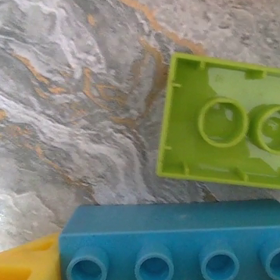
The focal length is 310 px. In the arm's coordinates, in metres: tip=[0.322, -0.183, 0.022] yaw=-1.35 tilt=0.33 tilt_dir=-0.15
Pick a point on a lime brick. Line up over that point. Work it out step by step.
Lime brick: pixel (279, 134)
Spot straight below the gripper: (181, 254)
Error right in the picture ≈ 0.029 m
Error up in the picture ≈ 0.037 m
Picture right, in the arm's axes = (cos(yaw), sin(yaw)) = (cos(-1.35), sin(-1.35)) = (0.219, -0.976)
Picture up, in the arm's axes = (-sin(yaw), cos(yaw)) = (0.976, 0.219)
Move = error right × picture right + error up × picture up = 0.029 × (0.219, -0.976) + 0.037 × (0.976, 0.219) = (0.042, -0.020) m
Goal = tip + move = (0.322, -0.183) + (0.042, -0.020) = (0.364, -0.203) m
Distance to move = √(0.042² + (-0.020)²) = 0.047 m
Lined up already (within 0.02 m)? 0.047 ≥ 0.02, so no
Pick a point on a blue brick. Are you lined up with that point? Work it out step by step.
Blue brick: pixel (181, 236)
Spot straight below the gripper: (181, 254)
Error right in the picture ≈ -0.002 m
Error up in the picture ≈ 0.013 m
Picture right, in the arm's axes = (cos(yaw), sin(yaw)) = (cos(-1.35), sin(-1.35)) = (0.219, -0.976)
Picture up, in the arm's axes = (-sin(yaw), cos(yaw)) = (0.976, 0.219)
Move = error right × picture right + error up × picture up = -0.002 × (0.219, -0.976) + 0.013 × (0.976, 0.219) = (0.012, 0.005) m
Goal = tip + move = (0.322, -0.183) + (0.012, 0.005) = (0.334, -0.178) m
Distance to move = √(0.012² + 0.005²) = 0.013 m
Lined up (within 0.02 m)? 0.013 < 0.02, so yes
